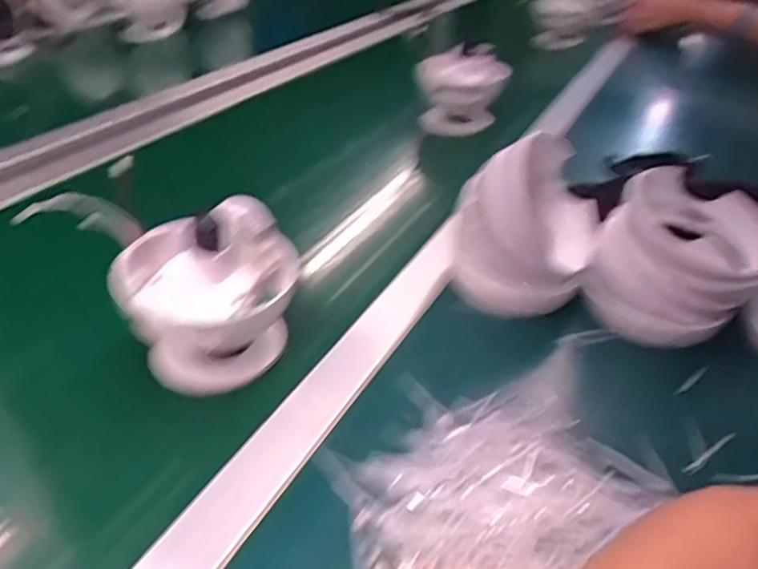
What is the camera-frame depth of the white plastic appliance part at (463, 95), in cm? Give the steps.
Edges: (414, 72), (512, 72)
Physical size across the view ≈ 13.6 cm
Apparent size = 512 − 414 = 98 px
Focal length ≈ 610 px
Depth = focal length × physical size ÷ apparent size = 610 × 13.6 ÷ 98 = 84.7 cm
